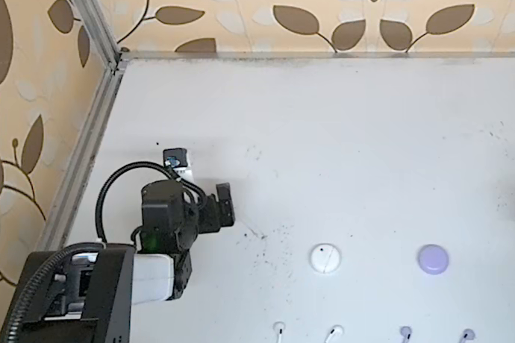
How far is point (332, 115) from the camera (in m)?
1.232
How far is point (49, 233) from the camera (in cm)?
101.2
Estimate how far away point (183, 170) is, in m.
0.853
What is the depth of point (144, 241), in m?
0.743
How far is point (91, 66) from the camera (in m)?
1.196
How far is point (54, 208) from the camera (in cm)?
104.8
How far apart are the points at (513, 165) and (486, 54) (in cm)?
30.8
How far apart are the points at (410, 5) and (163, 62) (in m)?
0.558
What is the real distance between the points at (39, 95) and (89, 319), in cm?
66.4
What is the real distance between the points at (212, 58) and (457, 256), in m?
0.681
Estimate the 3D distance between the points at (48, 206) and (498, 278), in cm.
83.5
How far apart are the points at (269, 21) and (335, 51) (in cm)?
16.8
